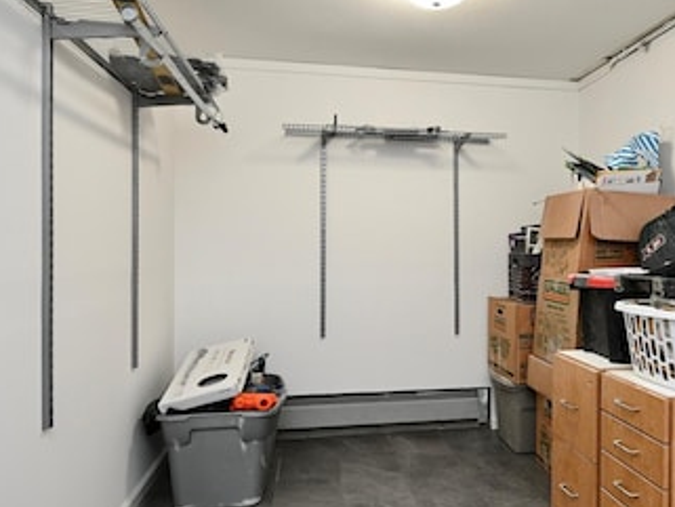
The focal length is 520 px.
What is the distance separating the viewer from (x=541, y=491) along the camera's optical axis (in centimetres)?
243

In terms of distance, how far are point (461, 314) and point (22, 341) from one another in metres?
2.52

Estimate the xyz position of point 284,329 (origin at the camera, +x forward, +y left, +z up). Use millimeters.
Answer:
(3440, 295, -493)

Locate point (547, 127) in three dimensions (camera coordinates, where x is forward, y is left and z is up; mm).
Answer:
(3486, -1517, 896)

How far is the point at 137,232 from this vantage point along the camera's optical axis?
263 centimetres

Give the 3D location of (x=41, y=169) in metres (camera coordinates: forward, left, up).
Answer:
(1.73, 0.85, 0.25)

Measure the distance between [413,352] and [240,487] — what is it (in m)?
1.41

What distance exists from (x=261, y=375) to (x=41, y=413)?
4.27 ft

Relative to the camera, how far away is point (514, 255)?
323cm

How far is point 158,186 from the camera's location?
3.07 m

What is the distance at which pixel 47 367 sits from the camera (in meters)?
1.74

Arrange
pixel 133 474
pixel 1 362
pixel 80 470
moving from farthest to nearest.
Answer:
pixel 133 474 > pixel 80 470 > pixel 1 362

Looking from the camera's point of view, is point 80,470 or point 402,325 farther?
point 402,325

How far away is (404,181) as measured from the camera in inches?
136

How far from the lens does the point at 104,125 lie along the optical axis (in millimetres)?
2243

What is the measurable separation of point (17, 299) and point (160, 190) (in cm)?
159

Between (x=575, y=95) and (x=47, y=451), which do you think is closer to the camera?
(x=47, y=451)

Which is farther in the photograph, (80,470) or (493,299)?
(493,299)

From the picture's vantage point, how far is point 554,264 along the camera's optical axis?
2559mm

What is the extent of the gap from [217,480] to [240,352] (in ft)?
2.19

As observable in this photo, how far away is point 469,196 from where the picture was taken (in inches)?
136

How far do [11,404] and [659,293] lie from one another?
6.44 feet

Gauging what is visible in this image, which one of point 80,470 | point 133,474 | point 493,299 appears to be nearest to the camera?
point 80,470
